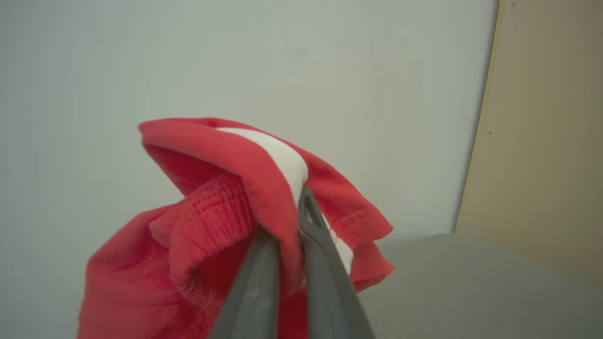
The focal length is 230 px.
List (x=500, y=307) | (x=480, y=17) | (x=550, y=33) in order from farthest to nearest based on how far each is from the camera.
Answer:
(x=480, y=17), (x=550, y=33), (x=500, y=307)

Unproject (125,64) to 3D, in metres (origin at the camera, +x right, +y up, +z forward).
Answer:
(-0.327, 0.228, 0.422)

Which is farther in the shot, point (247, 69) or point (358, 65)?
point (358, 65)

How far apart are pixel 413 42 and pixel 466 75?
0.869ft

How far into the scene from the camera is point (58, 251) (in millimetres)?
455

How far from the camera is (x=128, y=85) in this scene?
1.420ft

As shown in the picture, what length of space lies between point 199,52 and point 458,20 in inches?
30.16

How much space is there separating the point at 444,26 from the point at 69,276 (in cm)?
116.9

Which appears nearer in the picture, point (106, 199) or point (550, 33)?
point (106, 199)

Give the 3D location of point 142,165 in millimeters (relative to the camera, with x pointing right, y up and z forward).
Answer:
(-329, 45, 476)

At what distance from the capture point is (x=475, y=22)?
71.7cm

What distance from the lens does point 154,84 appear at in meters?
0.449

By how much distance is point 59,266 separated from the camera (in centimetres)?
46.2

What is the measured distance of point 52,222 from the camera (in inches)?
17.31

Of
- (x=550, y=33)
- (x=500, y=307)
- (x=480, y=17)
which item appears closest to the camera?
(x=500, y=307)

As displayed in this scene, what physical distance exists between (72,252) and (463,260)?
0.904 meters

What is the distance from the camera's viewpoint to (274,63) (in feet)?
1.719

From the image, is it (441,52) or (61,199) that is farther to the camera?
(441,52)

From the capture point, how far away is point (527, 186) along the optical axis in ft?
1.945

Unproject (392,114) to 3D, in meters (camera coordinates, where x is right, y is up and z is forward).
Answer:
(0.274, 0.214, 0.685)

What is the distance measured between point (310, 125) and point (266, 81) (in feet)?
0.498

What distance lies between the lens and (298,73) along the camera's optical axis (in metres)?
0.550

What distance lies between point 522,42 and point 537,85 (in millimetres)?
137
